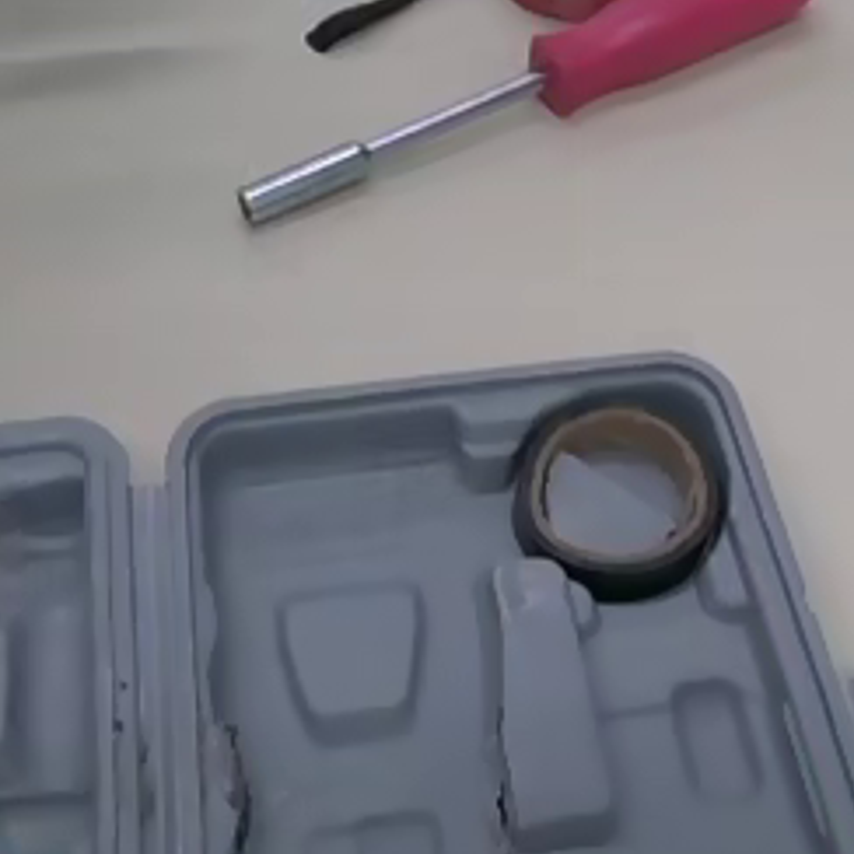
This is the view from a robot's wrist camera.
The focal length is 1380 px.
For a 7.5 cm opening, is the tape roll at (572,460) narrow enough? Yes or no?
Yes
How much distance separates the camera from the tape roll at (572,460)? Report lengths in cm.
28.9
